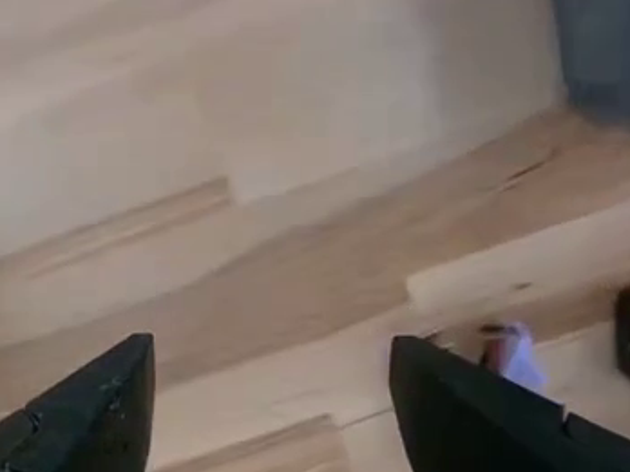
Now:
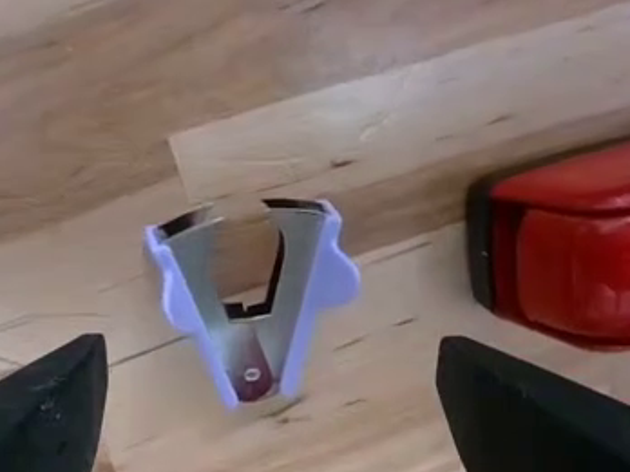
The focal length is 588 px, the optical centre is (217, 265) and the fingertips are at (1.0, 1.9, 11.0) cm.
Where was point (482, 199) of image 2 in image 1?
[628, 308]
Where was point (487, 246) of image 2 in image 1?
out of view
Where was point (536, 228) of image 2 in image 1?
out of view
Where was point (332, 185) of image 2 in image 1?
[516, 300]
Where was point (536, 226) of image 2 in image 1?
out of view
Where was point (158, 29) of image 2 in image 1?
[402, 212]
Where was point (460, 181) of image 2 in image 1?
[610, 293]
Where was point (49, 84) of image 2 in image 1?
[329, 251]
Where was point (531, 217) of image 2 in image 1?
out of view
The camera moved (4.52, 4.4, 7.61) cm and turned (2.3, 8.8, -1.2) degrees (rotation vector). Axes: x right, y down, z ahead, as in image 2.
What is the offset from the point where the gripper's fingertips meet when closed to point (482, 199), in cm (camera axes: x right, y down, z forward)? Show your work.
In image 1: (628, 308)
Lens distortion: small
Corrected for the turn = (628, 308) rotated by (-2.3, -8.8, 1.2) degrees = (506, 334)
Disparity in y = 334 - 199 = 135 px
Pixels from centre = 334 - 265 = 69 px
Depth = (focal length * move down - pixels from centre * move ahead) / disparity = (588 * 4.4 - 69 * 7.61) / 135 = (2587.2 - 525.09) / 135 = 2062.11 / 135 = 15.3 cm
Right of the camera = (x - centre x) * depth / focal length = (482 - 217) * 15.3 / 588 = 6.9 cm
Down from the camera = (y - centre y) * depth / focal length = (199 - 265) * 15.3 / 588 = -1.7 cm
Offset = (right, down, depth) - fingertips = (6.9, -1.7, 15.3) - (1.0, 1.9, 11.0) = (5.9, -3.6, 4.3) cm
Between the fingers? no
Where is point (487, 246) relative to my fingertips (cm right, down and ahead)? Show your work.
In image 1: out of view, so can't triangulate
Depth ≈ 15.1 cm
Right of the camera = (x - centre x) * depth / focal length = (487 - 217) * 15.1 / 588 = 6.9 cm
Down from the camera = (y - centre y) * depth / focal length = (246 - 265) * 15.1 / 588 = -0.5 cm
Offset = (right, down, depth) - fingertips = (6.9, -0.5, 15.1) - (1.0, 1.9, 11.0) = (5.9, -2.4, 4.1) cm
Between the fingers? no
